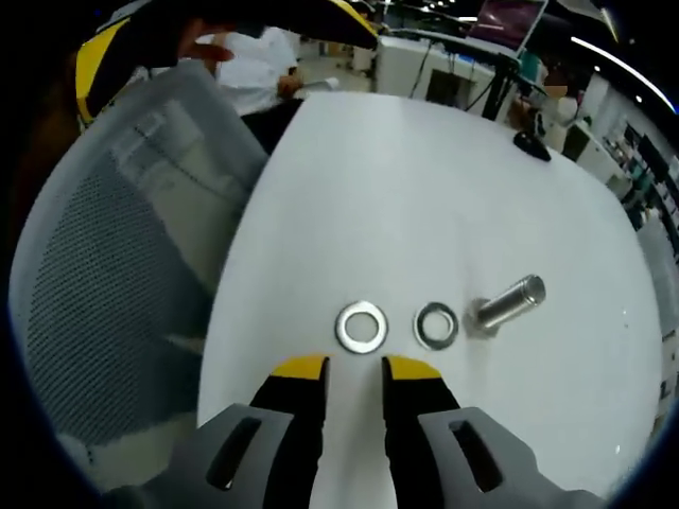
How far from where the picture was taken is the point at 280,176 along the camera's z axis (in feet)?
0.724

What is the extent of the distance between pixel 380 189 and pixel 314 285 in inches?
4.62

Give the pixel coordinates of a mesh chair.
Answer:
(105,266)

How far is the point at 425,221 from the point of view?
19.6 cm

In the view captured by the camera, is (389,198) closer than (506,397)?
No

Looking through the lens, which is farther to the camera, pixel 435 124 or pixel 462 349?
pixel 435 124

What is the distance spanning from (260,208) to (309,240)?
0.207ft

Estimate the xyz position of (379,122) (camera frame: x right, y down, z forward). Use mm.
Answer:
(46, -206, 294)

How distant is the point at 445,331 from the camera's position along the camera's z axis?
14.6cm

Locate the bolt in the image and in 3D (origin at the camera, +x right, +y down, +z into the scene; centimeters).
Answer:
(509, 301), at (9.5, 2.6, 10.6)

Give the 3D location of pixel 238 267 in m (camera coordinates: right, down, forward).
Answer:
(-0.089, 0.007, 0.166)

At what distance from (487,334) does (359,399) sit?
10.7 cm

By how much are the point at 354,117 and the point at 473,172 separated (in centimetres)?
19.5

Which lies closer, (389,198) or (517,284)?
(517,284)

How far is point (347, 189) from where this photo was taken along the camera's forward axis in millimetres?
212

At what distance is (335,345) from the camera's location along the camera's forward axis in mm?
140

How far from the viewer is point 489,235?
19.2 cm

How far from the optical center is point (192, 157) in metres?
0.166

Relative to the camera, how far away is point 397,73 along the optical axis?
1.467 m
